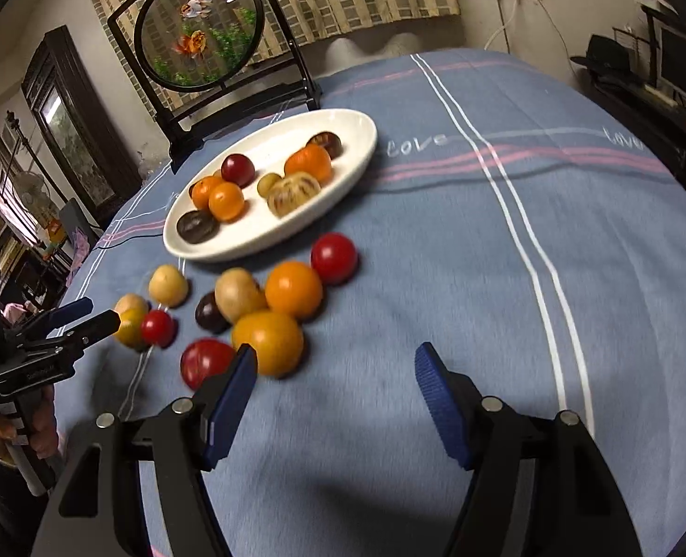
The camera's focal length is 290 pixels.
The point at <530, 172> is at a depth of 18.2cm.
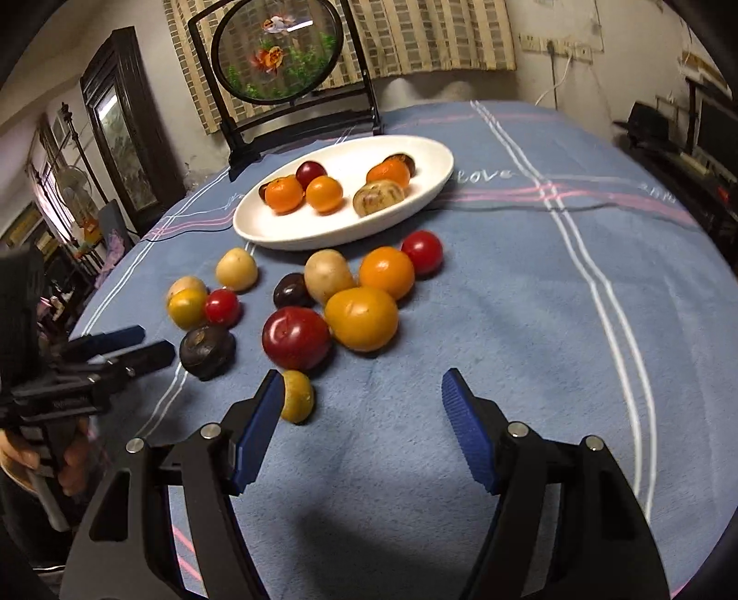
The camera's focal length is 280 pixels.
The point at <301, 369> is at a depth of 15.1cm.
